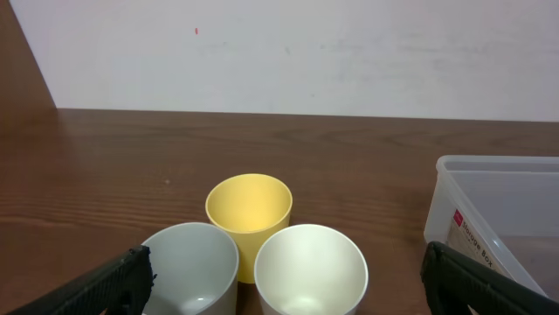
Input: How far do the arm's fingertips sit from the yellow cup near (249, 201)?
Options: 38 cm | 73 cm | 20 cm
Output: 20 cm
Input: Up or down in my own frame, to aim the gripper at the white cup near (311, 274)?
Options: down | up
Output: down
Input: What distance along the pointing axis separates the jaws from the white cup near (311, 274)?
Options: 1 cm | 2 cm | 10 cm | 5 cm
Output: 10 cm
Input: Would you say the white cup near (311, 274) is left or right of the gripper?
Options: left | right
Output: right
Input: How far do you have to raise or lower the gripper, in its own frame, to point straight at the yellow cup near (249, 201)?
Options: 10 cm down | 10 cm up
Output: 10 cm down
